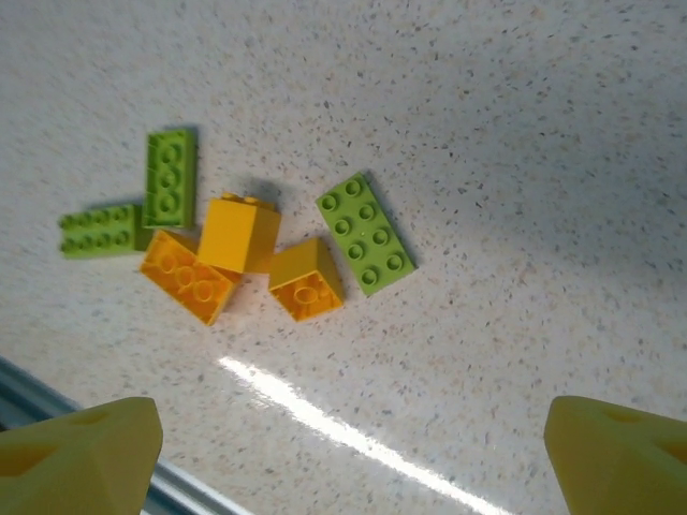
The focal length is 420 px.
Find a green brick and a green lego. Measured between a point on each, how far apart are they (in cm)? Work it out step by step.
Green brick: at (366, 238), depth ~ 23.5 cm
Green lego: at (111, 231), depth ~ 27.9 cm
Offset across the image ~ 16.8 cm
Depth offset = 27.9 - 23.5 = 4.4 cm
Straight-line distance = sqrt(offset across the image**2 + depth offset**2) = sqrt(16.8**2 + 4.4**2) = 17.4 cm
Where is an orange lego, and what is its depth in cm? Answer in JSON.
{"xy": [201, 287], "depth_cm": 25.4}
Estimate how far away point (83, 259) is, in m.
0.303
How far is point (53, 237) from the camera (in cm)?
32.0
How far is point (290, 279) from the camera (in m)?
0.223
